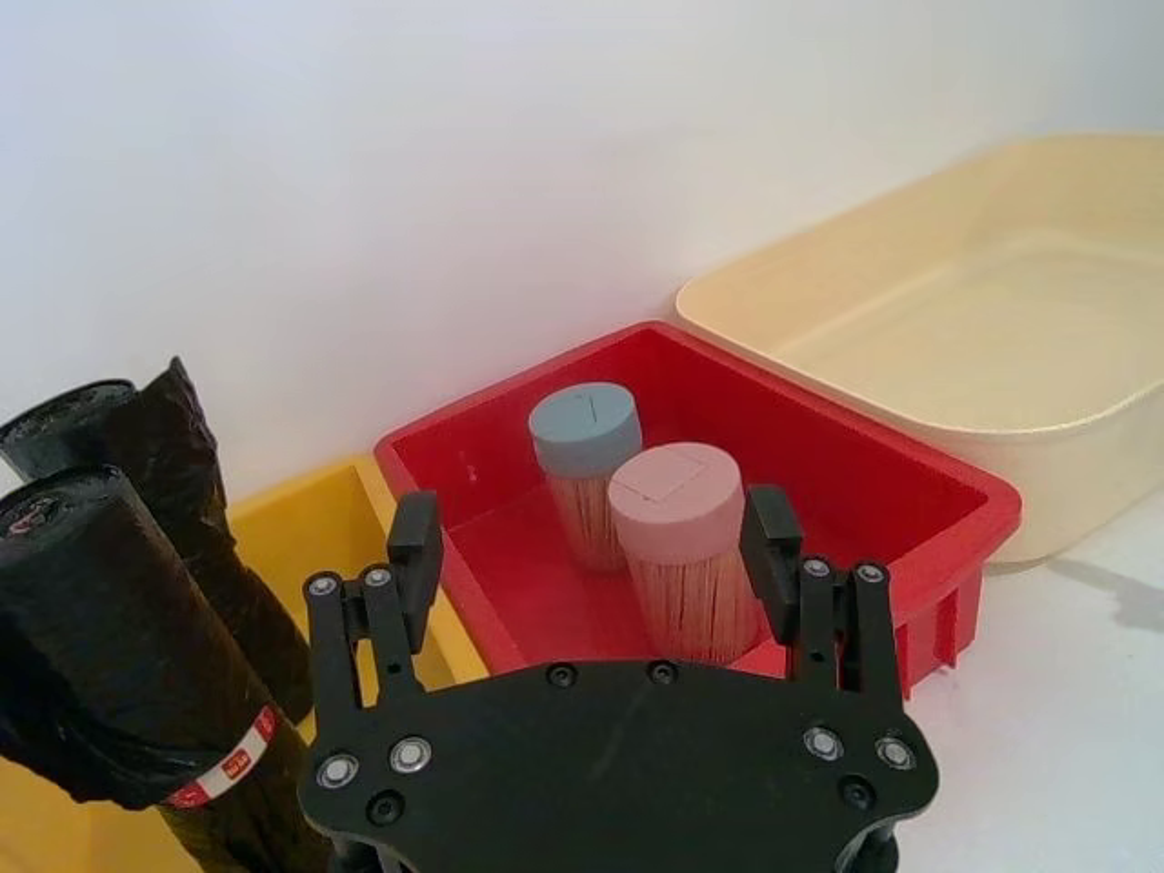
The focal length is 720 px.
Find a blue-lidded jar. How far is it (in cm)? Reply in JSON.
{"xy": [586, 444], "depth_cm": 30.6}
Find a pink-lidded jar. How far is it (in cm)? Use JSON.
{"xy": [677, 544], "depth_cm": 25.0}
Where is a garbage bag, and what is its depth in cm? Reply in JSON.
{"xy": [102, 639], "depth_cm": 17.5}
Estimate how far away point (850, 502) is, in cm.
30.5
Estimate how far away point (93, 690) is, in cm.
17.8
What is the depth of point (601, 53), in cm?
36.5
